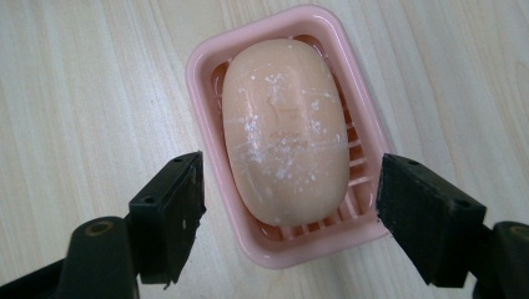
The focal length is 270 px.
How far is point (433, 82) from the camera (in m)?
0.16
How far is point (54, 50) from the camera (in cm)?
18.3
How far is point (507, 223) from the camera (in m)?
0.06
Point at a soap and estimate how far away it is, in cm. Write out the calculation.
Position in the image: (283, 128)
Edge pixels: (269, 40), (301, 225)
Apparent span = sqrt((301 - 269)^2 + (225 - 40)^2) = 188 px
Real span ≈ 9.0 cm
Distance = focal length * real span / apparent span = 270 * 9.0 / 188 = 12.9 cm
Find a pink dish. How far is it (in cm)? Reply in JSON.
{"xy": [206, 56], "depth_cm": 13.9}
